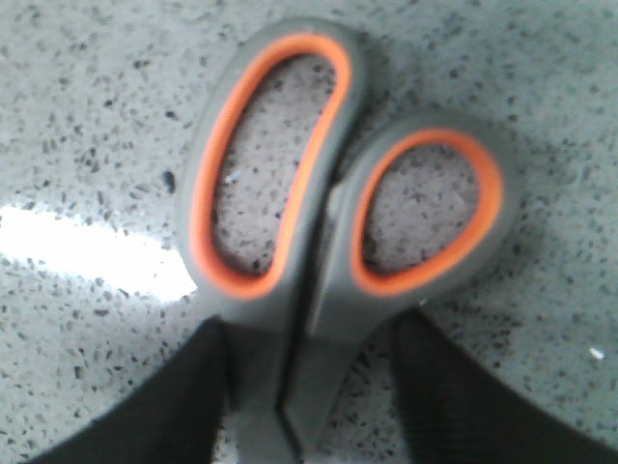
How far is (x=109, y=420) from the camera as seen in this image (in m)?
0.073

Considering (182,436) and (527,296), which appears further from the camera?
(527,296)

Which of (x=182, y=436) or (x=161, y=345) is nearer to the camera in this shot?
(x=182, y=436)

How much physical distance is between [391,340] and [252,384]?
3.9 centimetres

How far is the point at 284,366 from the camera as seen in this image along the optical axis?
0.118 m

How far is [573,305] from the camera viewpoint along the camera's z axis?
0.126m

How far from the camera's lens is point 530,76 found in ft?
0.396

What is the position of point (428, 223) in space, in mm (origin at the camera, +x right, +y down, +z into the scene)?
(30, 0, 122)

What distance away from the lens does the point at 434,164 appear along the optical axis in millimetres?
121

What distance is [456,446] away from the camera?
0.206 feet

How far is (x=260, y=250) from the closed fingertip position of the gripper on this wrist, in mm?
29

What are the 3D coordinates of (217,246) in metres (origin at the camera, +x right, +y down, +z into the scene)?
(-0.024, 0.006, 0.122)

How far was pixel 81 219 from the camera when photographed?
0.123m

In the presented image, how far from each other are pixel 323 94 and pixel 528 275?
71 millimetres

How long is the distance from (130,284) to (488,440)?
9.4 centimetres

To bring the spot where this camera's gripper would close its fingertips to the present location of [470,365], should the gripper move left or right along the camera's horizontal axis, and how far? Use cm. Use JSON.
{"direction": "right", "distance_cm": 2.8}

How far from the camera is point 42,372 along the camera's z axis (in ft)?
0.413

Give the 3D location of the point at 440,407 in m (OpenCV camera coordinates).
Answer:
(0.020, 0.029, 0.074)

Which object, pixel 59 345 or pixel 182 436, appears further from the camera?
pixel 59 345

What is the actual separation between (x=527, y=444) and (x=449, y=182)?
0.231ft

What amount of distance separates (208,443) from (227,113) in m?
0.073

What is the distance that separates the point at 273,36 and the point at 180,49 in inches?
0.99

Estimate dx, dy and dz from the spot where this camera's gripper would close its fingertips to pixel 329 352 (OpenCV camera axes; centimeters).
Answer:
(0.4, 0.0, -0.1)

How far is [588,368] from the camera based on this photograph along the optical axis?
0.417 feet

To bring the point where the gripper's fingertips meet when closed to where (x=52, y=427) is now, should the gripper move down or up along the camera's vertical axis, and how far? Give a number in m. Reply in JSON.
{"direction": "down", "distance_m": 0.023}
